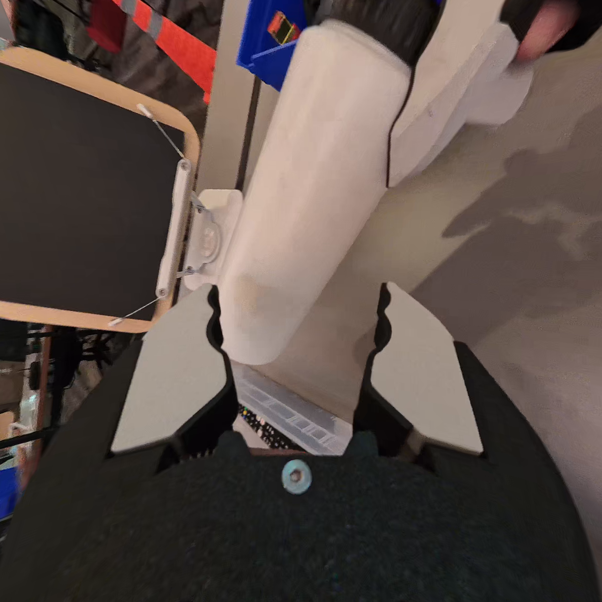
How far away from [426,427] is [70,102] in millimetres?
502

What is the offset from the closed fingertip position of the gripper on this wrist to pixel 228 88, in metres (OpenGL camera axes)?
(-0.152, 0.437, -0.388)

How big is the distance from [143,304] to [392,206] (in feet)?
1.260

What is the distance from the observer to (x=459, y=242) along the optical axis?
26.6 cm

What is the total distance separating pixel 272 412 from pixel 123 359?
256mm

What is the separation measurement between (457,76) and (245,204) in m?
0.105

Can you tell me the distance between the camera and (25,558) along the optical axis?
0.042 m

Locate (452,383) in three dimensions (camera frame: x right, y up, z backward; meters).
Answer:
(0.043, -0.023, -0.072)

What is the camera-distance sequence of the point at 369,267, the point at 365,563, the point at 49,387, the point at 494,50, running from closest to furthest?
1. the point at 365,563
2. the point at 494,50
3. the point at 369,267
4. the point at 49,387

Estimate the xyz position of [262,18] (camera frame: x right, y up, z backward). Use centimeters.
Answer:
(-5.3, 39.2, -35.1)

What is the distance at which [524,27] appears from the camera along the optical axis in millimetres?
78

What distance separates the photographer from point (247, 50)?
13.78 inches

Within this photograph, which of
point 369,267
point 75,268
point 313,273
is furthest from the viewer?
point 75,268

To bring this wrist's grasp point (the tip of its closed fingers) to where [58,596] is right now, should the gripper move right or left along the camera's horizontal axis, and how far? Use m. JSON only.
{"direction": "left", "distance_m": 0.034}

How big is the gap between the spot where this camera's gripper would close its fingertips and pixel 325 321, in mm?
226

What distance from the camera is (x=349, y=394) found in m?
0.337

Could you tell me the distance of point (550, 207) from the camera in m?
0.225

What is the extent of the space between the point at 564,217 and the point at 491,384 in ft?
0.815

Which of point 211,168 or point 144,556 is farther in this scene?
point 211,168

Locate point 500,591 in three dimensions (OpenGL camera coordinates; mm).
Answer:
(29, -42, -37)

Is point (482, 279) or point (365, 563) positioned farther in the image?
point (482, 279)

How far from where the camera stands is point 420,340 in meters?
0.087

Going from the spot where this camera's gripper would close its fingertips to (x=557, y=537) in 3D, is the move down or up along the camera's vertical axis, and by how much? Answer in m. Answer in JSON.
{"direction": "down", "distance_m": 0.051}

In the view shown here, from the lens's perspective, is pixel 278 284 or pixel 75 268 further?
pixel 75 268

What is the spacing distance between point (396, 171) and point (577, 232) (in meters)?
0.216

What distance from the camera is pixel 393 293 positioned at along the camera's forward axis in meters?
0.112

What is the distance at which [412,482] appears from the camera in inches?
1.89
